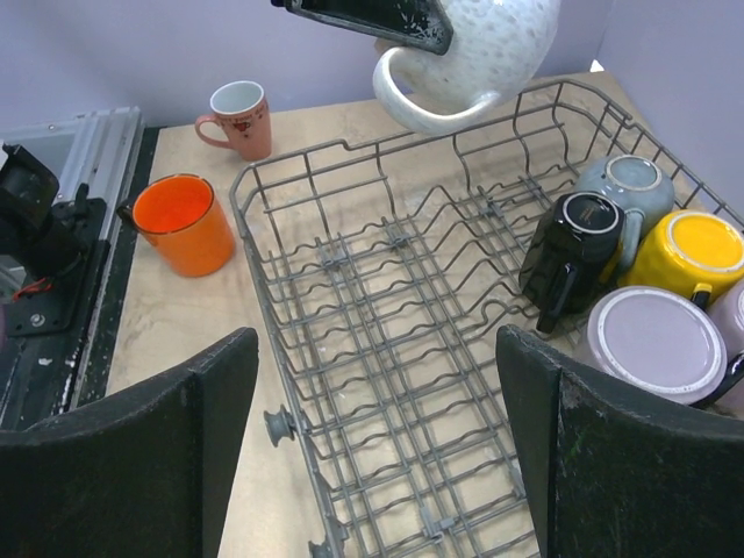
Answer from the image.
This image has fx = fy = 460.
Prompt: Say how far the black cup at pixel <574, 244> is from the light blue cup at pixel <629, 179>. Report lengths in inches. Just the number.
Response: 4.7

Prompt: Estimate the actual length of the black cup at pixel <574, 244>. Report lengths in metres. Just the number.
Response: 0.134

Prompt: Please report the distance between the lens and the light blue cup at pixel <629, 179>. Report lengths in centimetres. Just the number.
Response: 44.9

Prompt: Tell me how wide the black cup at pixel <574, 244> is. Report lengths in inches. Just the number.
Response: 2.8

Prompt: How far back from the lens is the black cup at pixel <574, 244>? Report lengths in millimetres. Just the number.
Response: 393

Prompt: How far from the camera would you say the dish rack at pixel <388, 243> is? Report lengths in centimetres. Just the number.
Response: 53.7

